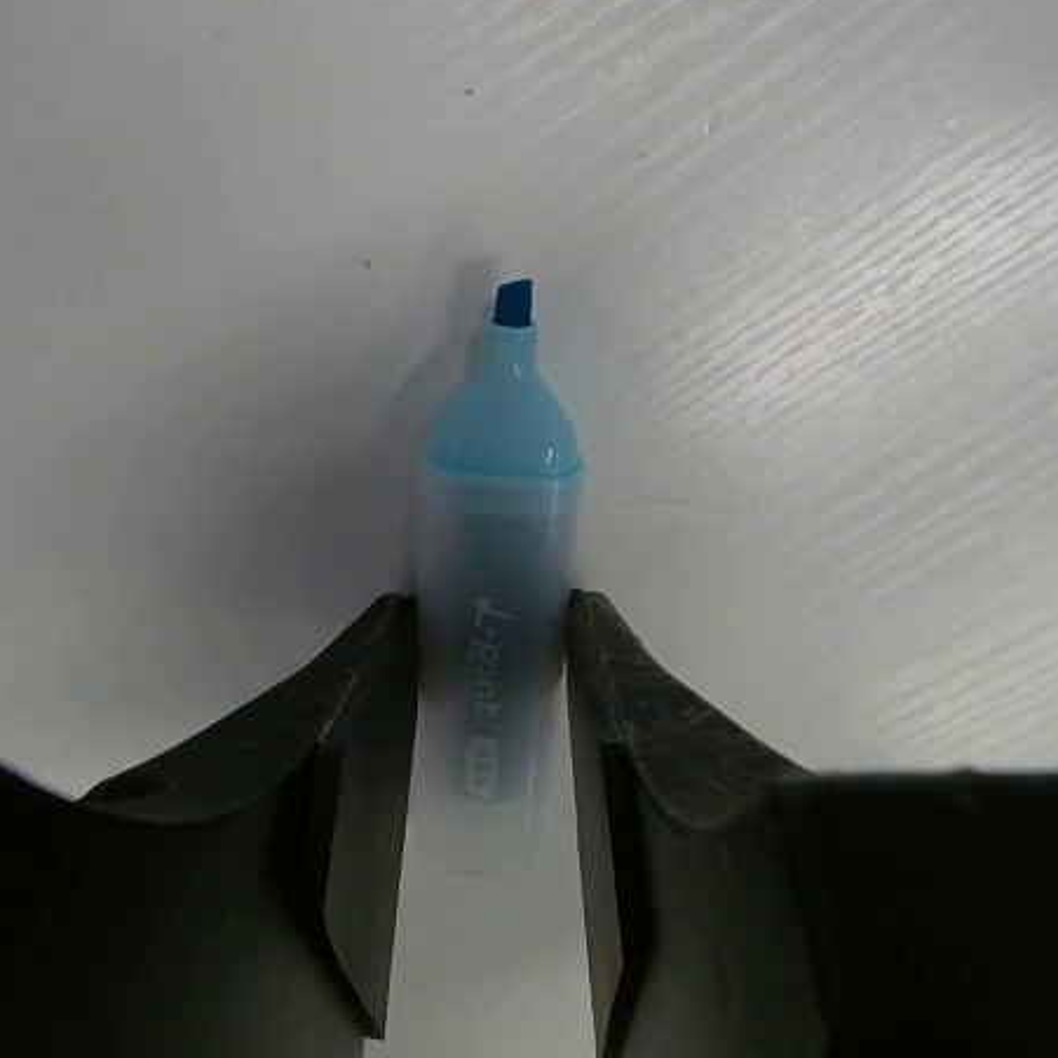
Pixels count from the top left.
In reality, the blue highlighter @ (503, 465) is 0.9 in wide.
